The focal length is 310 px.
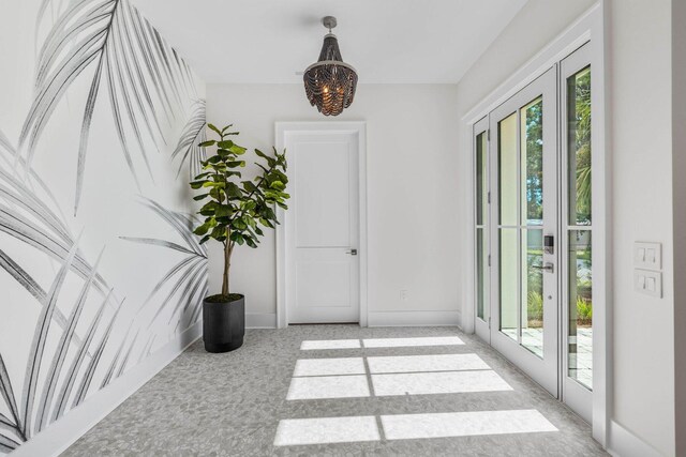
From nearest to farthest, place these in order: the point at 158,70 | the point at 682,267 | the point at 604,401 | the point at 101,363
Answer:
the point at 682,267
the point at 604,401
the point at 101,363
the point at 158,70

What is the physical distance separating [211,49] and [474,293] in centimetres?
343

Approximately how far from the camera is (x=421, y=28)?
2.51 meters

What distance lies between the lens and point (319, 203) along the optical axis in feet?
11.7

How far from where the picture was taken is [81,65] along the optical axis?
5.89 feet

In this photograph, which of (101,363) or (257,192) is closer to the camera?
(101,363)

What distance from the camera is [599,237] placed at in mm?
1573

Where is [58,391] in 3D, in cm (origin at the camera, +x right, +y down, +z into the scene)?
(-149, 85, 163)

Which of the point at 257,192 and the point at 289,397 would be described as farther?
the point at 257,192

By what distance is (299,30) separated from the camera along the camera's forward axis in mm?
2518

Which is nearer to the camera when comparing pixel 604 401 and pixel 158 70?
pixel 604 401

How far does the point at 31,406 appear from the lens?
149cm

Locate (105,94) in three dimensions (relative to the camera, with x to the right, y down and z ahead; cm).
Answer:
(-152, -86, 199)

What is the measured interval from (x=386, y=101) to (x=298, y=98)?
38.4 inches

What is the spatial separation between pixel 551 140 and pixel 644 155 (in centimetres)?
68

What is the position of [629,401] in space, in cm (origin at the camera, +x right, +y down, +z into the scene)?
(135, 82, 147)

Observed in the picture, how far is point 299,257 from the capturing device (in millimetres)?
3596

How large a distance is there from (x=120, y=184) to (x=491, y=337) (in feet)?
10.6

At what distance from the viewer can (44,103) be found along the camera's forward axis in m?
1.57

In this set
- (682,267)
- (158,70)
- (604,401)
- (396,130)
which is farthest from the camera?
(396,130)

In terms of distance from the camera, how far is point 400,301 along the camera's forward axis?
350cm

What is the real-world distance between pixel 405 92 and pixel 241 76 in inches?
70.0

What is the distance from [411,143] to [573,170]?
1.84m
